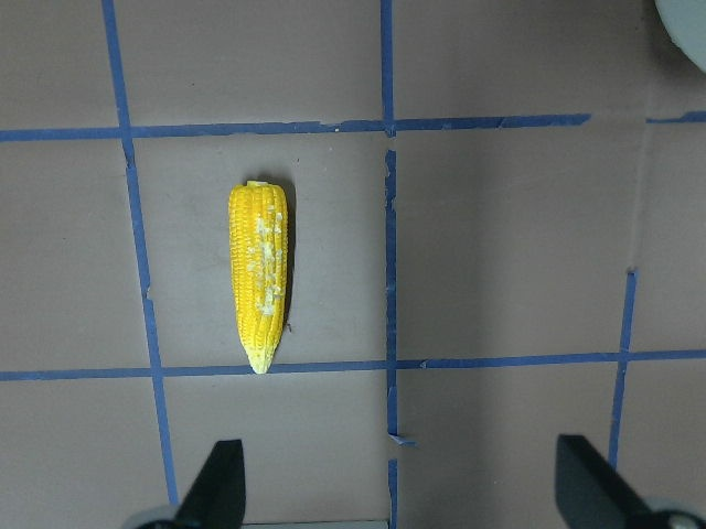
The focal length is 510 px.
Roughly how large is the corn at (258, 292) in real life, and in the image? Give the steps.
Physical size ≈ 18.0 cm
Edge pixels: (258, 182), (258, 373)
Size in pixels = 373 - 182 = 191 px
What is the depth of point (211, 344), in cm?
51.3
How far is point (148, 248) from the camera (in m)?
0.487
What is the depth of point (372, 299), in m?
0.503
